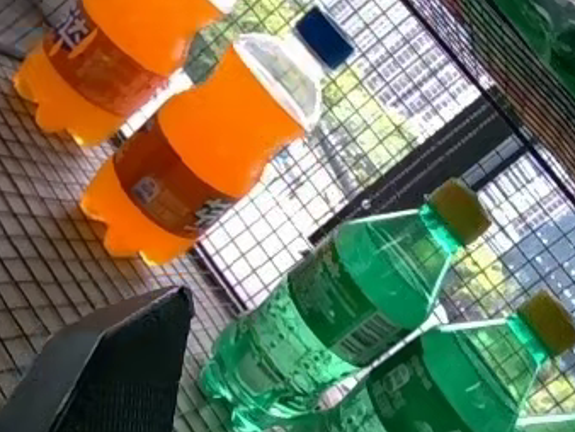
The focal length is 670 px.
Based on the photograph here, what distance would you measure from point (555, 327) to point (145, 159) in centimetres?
21.0

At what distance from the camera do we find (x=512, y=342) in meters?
0.294

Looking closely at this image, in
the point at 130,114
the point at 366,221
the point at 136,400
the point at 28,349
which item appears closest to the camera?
the point at 136,400

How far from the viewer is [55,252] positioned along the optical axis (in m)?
0.323

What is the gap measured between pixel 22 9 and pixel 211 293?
24.0 centimetres

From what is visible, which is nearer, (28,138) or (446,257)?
(446,257)

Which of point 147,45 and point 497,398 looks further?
point 147,45

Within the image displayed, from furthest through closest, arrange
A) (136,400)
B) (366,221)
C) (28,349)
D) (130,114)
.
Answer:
(130,114) → (366,221) → (28,349) → (136,400)

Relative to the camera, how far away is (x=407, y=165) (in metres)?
0.709

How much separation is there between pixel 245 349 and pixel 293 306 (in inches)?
1.34

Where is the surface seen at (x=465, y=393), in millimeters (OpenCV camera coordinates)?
(78, 78, 284)

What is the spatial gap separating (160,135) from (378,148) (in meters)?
0.410

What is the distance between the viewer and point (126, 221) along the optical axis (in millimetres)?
350

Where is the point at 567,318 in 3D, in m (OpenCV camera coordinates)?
(0.125, 0.046, 0.287)

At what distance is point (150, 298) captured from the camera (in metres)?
0.100

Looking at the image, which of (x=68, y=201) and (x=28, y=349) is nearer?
(x=28, y=349)

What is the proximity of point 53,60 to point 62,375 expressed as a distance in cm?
34.3

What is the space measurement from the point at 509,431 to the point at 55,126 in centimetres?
29.3

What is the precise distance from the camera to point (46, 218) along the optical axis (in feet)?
1.105

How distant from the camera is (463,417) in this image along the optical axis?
0.282 m

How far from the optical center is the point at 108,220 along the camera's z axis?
35.5 cm

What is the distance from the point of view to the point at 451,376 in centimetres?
28.7

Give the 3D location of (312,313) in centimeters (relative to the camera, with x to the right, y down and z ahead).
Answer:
(1.2, 4.5, 30.8)
